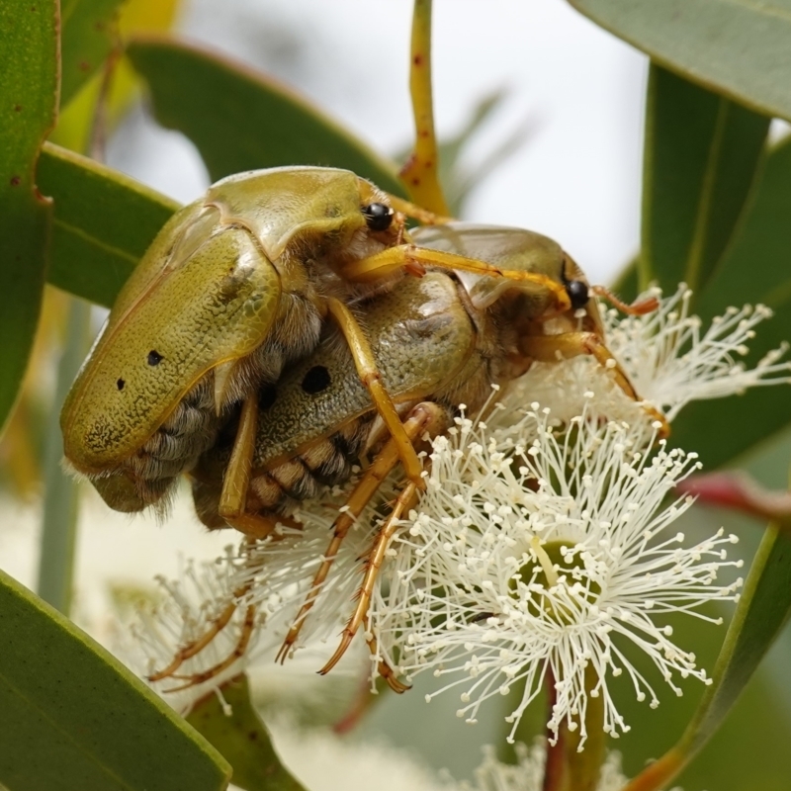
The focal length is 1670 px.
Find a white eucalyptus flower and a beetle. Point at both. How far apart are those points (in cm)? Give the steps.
White eucalyptus flower: pixel (546, 568), depth ~ 8.8 cm
Beetle: pixel (234, 325), depth ~ 8.5 cm
Difference across the image ~ 2.0 cm
Depth difference = 8.8 - 8.5 = 0.3 cm
Distance = sqrt(difference across the image**2 + depth difference**2) = sqrt(2.0**2 + 0.3**2) = 2.0 cm
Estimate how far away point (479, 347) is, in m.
0.090
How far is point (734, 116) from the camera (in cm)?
10.9
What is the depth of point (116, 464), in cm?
8.7
